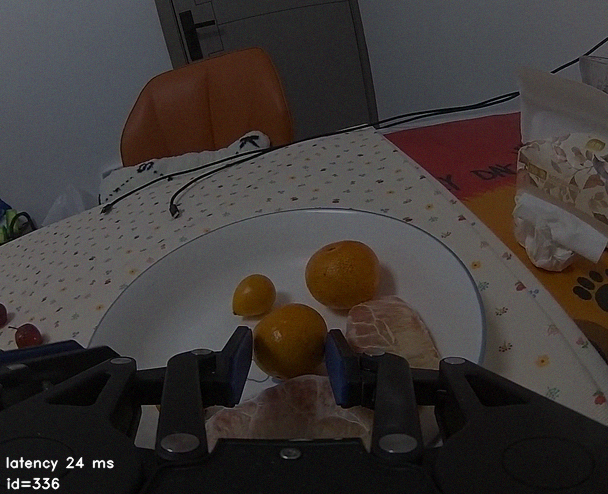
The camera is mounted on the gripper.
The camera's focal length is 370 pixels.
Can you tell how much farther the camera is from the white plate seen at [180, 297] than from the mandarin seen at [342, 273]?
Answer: 3.7 cm.
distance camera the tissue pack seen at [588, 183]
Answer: 20.9 cm from the camera.
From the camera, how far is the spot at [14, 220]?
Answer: It's about 143.8 cm away.
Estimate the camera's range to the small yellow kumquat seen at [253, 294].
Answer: Roughly 21.7 cm from the viewpoint.
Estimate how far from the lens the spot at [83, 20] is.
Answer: I'd estimate 122.5 cm.
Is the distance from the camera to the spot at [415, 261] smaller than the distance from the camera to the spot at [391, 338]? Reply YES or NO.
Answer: NO
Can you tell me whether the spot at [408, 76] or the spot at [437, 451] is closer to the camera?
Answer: The closer one is the spot at [437, 451].
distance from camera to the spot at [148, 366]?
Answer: Around 19.4 cm.
